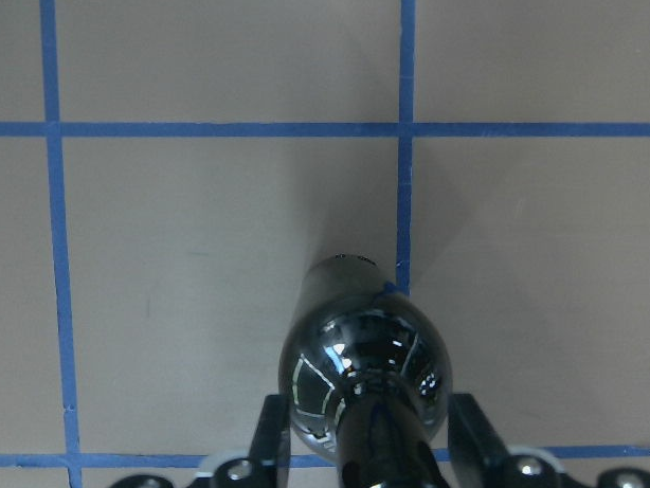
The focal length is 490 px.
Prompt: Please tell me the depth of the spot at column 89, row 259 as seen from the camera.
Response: 34.6 centimeters.

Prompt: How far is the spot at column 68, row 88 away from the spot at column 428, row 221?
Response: I'd say 26.2 centimeters.

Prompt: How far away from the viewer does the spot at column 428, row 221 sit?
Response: I'd estimate 34.7 centimeters.

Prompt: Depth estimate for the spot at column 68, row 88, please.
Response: Roughly 33.1 centimeters from the viewpoint.

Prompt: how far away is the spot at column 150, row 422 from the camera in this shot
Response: 36.1 centimeters, roughly.

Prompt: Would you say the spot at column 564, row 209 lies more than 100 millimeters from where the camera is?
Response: yes

